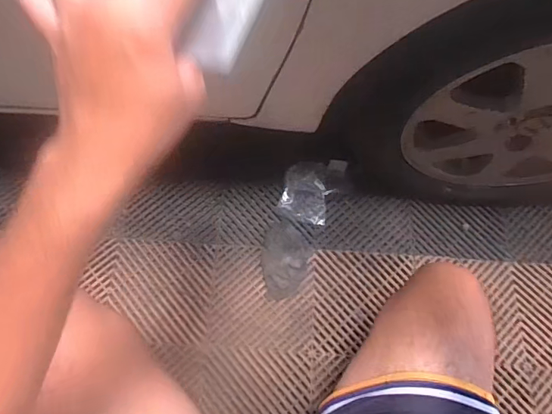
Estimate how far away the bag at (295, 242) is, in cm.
88.3
